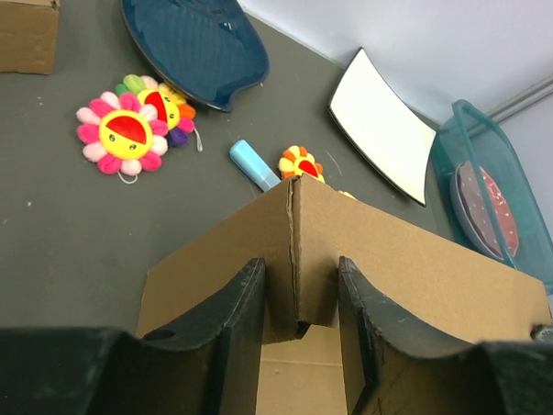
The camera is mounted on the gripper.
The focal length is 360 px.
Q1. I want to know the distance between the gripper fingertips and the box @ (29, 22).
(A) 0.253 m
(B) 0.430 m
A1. A

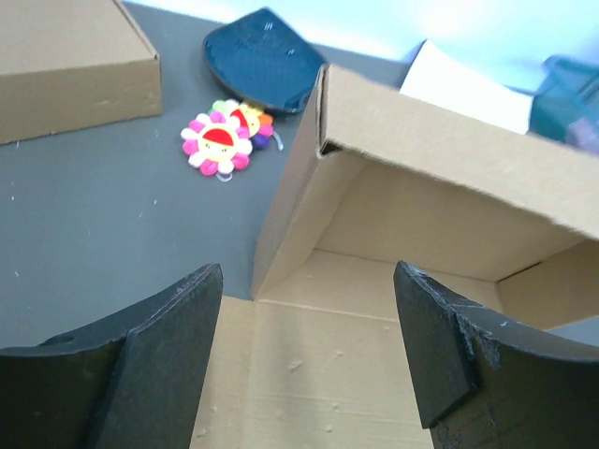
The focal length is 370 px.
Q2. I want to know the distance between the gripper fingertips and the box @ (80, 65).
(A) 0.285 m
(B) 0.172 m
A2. A

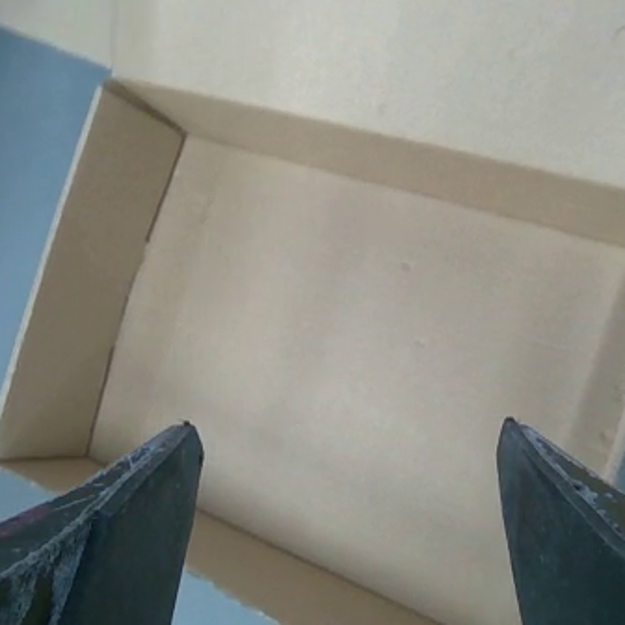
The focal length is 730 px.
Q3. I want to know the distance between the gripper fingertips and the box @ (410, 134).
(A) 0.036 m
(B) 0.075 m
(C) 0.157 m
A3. C

